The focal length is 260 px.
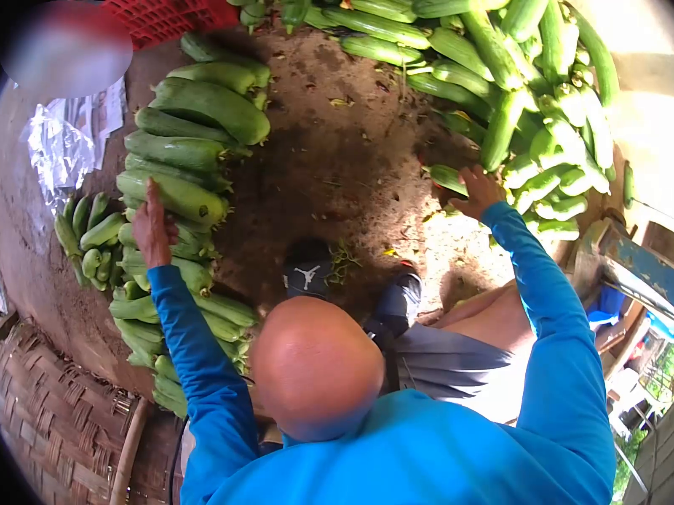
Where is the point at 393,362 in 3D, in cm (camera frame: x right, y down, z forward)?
(9.2, 18.2, 39.2)

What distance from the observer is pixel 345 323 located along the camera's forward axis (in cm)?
19.5

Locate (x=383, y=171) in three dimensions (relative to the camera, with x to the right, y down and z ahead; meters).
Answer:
(0.103, -0.184, 0.555)

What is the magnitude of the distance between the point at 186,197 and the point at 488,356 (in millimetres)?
573

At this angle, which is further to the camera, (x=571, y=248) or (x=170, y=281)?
(x=571, y=248)

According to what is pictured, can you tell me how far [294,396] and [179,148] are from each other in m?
0.38

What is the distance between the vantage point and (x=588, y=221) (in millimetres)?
569

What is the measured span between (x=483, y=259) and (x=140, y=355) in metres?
1.09

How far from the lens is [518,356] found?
347 millimetres

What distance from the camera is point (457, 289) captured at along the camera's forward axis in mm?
711

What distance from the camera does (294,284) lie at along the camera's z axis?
58.2 cm

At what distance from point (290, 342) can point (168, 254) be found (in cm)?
29.7

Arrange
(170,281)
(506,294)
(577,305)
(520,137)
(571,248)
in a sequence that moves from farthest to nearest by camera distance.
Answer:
(571,248)
(520,137)
(506,294)
(170,281)
(577,305)

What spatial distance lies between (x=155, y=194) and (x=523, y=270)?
0.59 m

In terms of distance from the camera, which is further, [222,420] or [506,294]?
[506,294]

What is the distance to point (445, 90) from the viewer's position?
435 mm

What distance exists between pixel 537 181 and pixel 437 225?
0.29 m

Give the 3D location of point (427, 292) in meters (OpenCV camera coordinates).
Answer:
(0.259, 0.113, 0.701)

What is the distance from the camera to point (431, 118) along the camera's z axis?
1.666 feet

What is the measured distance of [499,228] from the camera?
38.1 cm

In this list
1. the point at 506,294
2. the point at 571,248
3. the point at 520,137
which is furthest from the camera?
the point at 571,248

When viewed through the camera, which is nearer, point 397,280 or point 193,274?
point 193,274

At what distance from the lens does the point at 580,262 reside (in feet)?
1.89
